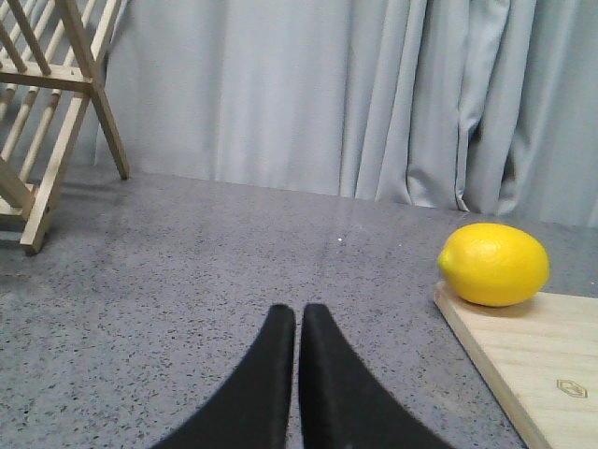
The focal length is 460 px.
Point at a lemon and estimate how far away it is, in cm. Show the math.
Location: (494, 265)
Opposite edges: (438, 264), (548, 264)
Size in the image = 548 - 438 = 110 px
Real size ≈ 8.3 cm
Distance = focal length * real size / size in the image = 460 * 8.3 / 110 = 34.7 cm
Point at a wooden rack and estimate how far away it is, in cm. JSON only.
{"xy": [51, 104], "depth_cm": 48.4}
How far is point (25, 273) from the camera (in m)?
0.370
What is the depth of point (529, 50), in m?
0.681
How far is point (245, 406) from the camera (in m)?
0.071
